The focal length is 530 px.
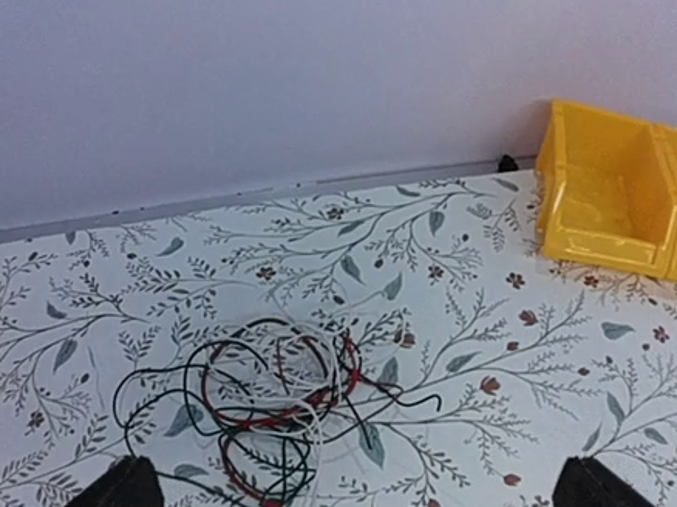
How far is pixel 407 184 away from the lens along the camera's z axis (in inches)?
20.30

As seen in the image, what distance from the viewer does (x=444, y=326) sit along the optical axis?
1.331ft

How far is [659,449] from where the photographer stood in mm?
328

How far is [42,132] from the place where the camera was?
0.419 meters

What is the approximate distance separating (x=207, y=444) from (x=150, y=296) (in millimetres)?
141

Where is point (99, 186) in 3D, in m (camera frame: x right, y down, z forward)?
(-0.235, -0.064, 0.479)

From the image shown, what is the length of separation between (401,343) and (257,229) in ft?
0.554

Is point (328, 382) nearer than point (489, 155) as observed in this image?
Yes

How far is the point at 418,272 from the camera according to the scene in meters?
0.442

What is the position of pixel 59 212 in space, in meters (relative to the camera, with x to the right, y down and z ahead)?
(-0.286, -0.039, 0.488)

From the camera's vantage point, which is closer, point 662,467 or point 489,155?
point 662,467

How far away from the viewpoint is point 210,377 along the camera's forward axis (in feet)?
1.218

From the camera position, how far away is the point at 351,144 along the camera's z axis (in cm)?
51.3

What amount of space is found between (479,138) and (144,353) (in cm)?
39.6

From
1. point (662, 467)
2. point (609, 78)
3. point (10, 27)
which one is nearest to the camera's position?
point (662, 467)

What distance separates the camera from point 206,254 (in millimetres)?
451

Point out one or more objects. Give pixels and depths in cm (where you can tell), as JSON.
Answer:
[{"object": "table", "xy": [563, 402], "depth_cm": 35.8}, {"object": "cables", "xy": [272, 415]}]

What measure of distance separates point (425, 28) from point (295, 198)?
19.9cm
